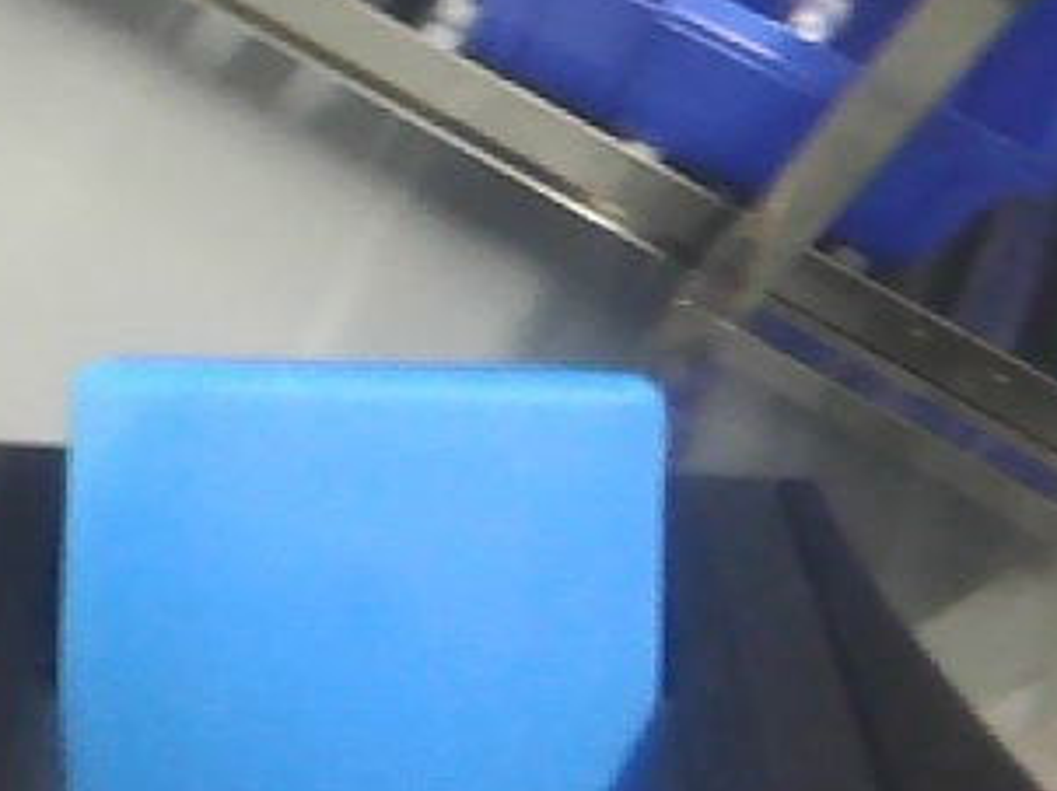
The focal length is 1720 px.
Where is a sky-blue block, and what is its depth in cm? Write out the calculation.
Position in the image: (362, 589)
Edge pixels: (63, 673), (654, 685)
Size in pixels = √((654 − 63)² + (685 − 673)²) = 591 px
Real size ≈ 3.5 cm
Distance from the camera = focal length × real size ÷ size in pixels = 1720 × 3.5 ÷ 591 = 10.2 cm
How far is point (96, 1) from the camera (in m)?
1.316
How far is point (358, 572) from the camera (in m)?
0.103
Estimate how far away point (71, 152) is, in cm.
117.6
